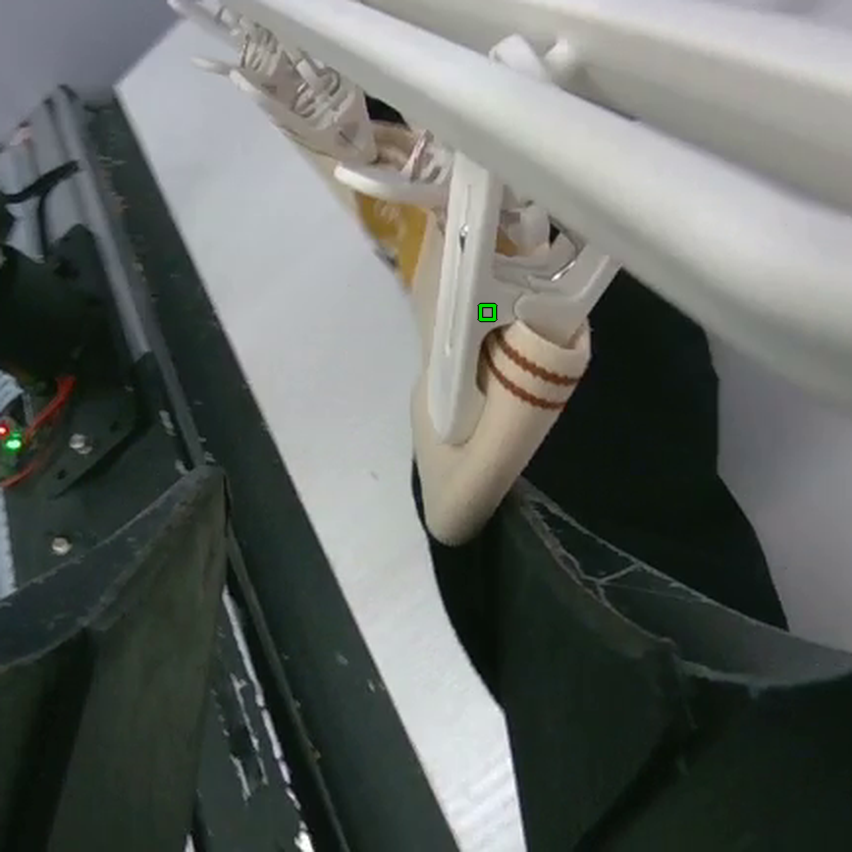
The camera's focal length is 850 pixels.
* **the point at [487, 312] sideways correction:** 1.7 cm right
